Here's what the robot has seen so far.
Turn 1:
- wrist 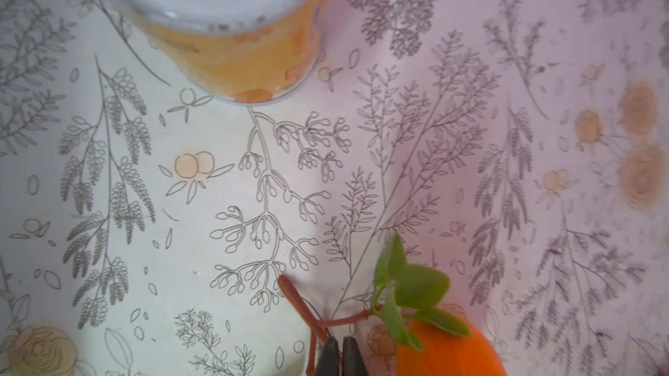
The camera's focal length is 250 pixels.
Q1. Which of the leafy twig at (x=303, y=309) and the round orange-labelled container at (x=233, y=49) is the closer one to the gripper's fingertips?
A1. The leafy twig

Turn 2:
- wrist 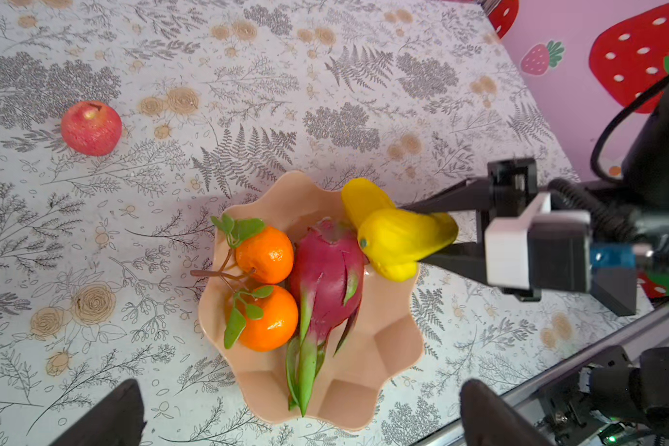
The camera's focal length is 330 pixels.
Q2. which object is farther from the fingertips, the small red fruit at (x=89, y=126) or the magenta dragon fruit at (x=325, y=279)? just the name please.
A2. The small red fruit

